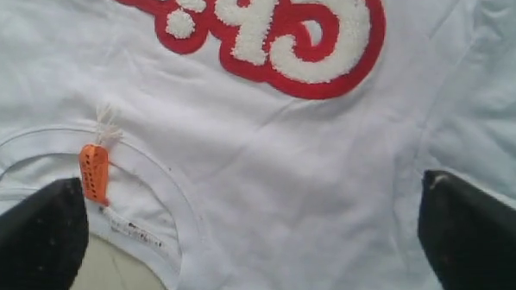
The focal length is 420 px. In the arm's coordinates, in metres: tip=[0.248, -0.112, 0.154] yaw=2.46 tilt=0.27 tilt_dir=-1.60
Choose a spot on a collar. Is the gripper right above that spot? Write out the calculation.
Collar: pixel (172, 198)
Spot straight below the gripper: (291, 104)
Offset right in the picture: about -0.084 m
Offset up in the picture: about -0.072 m
Picture right, in the arm's axes = (cos(yaw), sin(yaw)) = (cos(2.46), sin(2.46)) = (-0.777, 0.630)
Picture up, in the arm's axes = (-sin(yaw), cos(yaw)) = (-0.630, -0.777)
Move = offset right * picture right + offset up * picture up = -0.084 * (-0.777, 0.630) + (-0.072) * (-0.630, -0.777) = (0.111, 0.003) m
New position = tip + move = (0.248, -0.112) + (0.111, 0.003) = (0.359, -0.109) m
Length of the move = sqrt(0.111^2 + 0.003^2) = 0.111 m
Lined up (within 0.02 m)? 0.111 >= 0.02, so no
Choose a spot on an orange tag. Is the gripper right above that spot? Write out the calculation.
Orange tag: pixel (94, 173)
Spot straight below the gripper: (291, 104)
Offset right in the picture: about -0.136 m
Offset up in the picture: about -0.052 m
Picture right, in the arm's axes = (cos(yaw), sin(yaw)) = (cos(2.46), sin(2.46)) = (-0.777, 0.630)
Picture up, in the arm's axes = (-sin(yaw), cos(yaw)) = (-0.630, -0.777)
Move = offset right * picture right + offset up * picture up = -0.136 * (-0.777, 0.630) + (-0.052) * (-0.630, -0.777) = (0.138, -0.045) m
New position = tip + move = (0.248, -0.112) + (0.138, -0.045) = (0.386, -0.157) m
Length of the move = sqrt(0.138^2 + (-0.045)^2) = 0.145 m
Lined up (within 0.02 m)? 0.145 >= 0.02, so no
